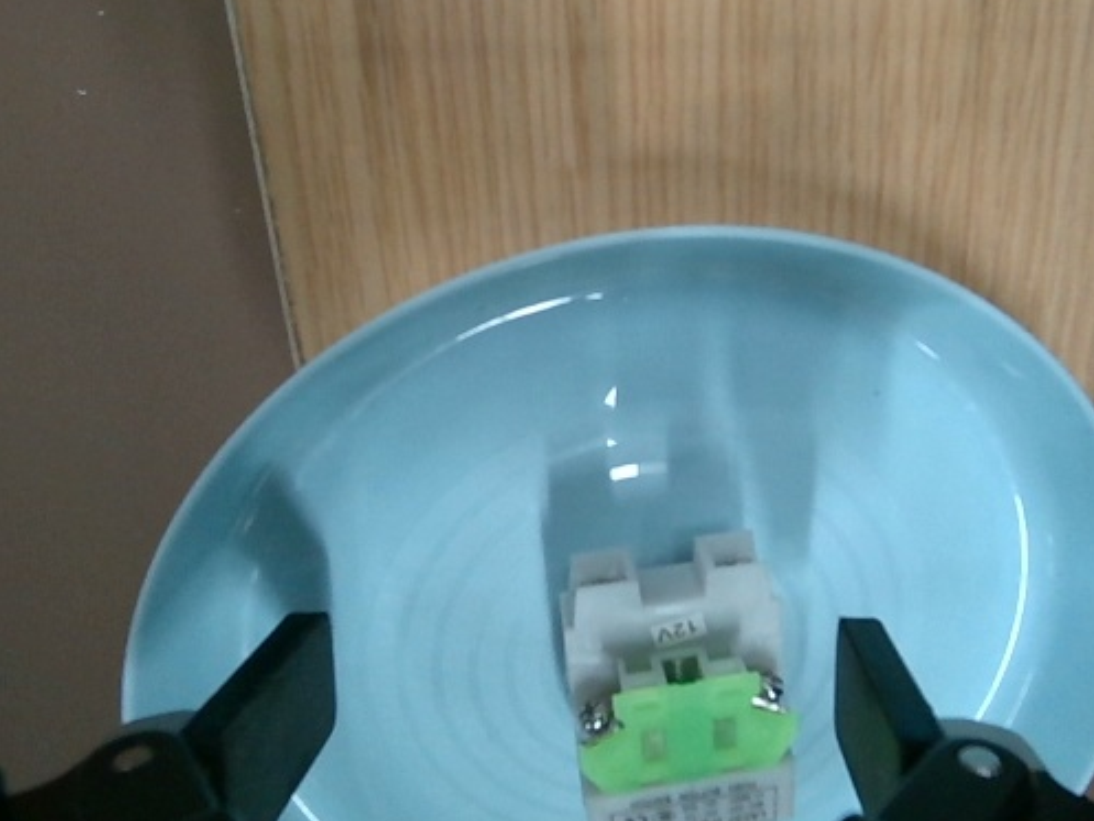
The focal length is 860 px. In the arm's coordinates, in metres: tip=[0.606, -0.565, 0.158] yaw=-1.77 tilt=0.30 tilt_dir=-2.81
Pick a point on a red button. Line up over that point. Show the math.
Red button: at (670, 720)
Going straight down, the gripper lands at: (585, 664)
Error right in the picture ≈ 0.012 m
Error up in the picture ≈ 0.008 m (measured in the arm's xy plane; from this camera angle, the point appears below the landing spot)
Picture right, in the arm's axes = (cos(yaw), sin(yaw)) = (cos(-1.77), sin(-1.77)) = (-0.198, -0.980)
Picture up, in the arm's axes = (-sin(yaw), cos(yaw)) = (0.980, -0.198)
Move = error right × picture right + error up × picture up = 0.012 × (-0.198, -0.980) + 0.008 × (0.980, -0.198) = (0.005, -0.013) m
New position = tip + move = (0.606, -0.565) + (0.005, -0.013) = (0.611, -0.578) m
Length of the move = √(0.005² + (-0.013)²) = 0.014 m
Lined up to begin with (within 0.02 m)? 0.014 < 0.02, so yes
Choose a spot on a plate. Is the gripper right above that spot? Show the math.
Plate: at (368, 489)
Going straight down, the gripper lands at: (585, 664)
Error right in the picture ≈ -0.035 m
Error up in the picture ≈ 0.045 m
Picture right, in the arm's axes = (cos(yaw), sin(yaw)) = (cos(-1.77), sin(-1.77)) = (-0.198, -0.980)
Picture up, in the arm's axes = (-sin(yaw), cos(yaw)) = (0.980, -0.198)
Move = error right × picture right + error up × picture up = -0.035 × (-0.198, -0.980) + 0.045 × (0.980, -0.198) = (0.051, 0.025) m
New position = tip + move = (0.606, -0.565) + (0.051, 0.025) = (0.657, -0.540) m
Length of the move = √(0.051² + 0.025²) = 0.057 m
Lined up (within 0.02 m)? 0.057 ≥ 0.02, so no
